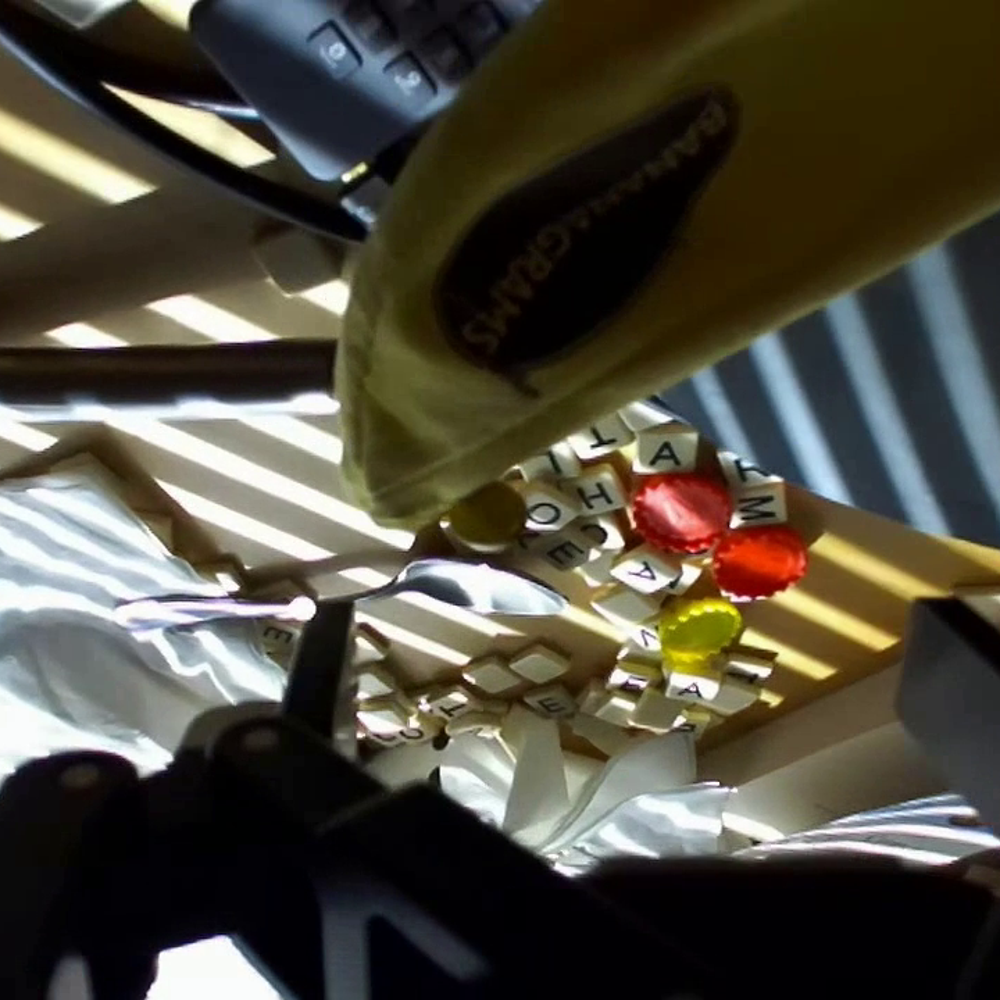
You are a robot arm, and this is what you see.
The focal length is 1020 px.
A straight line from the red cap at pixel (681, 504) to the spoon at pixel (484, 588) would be 8.0 centimeters long.
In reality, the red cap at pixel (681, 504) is 3.1 centimeters wide.
